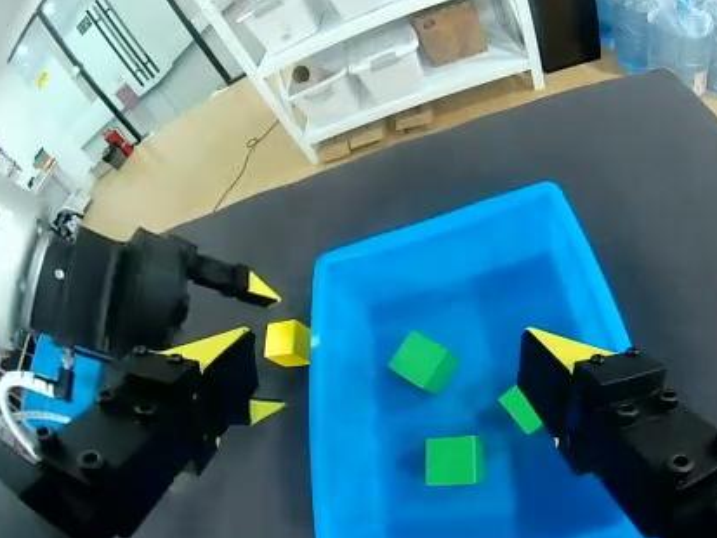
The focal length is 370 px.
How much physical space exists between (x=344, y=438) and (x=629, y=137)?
0.340m

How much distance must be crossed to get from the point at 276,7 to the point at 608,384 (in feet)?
4.866

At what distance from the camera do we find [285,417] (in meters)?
0.290

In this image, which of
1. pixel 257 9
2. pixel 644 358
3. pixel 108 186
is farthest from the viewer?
pixel 108 186

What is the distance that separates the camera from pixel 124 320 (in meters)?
0.182

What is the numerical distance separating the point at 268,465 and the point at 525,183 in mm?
329

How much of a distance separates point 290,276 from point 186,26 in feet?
11.609

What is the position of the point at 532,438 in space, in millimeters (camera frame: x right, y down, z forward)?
(103, 111, 194)

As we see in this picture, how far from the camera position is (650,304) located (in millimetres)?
191

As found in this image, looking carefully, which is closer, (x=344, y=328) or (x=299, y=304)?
(x=344, y=328)

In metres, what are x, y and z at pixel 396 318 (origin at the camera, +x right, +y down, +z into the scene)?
(0.029, 0.039, 0.283)

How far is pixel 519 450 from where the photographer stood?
195 mm

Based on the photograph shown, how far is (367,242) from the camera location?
0.245 metres

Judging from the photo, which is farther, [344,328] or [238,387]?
[344,328]

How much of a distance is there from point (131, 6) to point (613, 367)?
13.639 ft

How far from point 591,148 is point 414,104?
130.5cm

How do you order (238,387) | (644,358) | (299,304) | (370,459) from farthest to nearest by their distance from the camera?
(299,304)
(370,459)
(238,387)
(644,358)

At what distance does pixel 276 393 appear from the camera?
306mm

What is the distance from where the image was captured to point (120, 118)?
11.383 ft

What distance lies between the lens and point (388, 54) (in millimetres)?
1253

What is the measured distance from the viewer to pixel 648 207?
0.716 feet

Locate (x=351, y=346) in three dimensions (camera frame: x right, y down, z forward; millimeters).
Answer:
(-6, 55, 258)

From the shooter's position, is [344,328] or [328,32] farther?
[328,32]
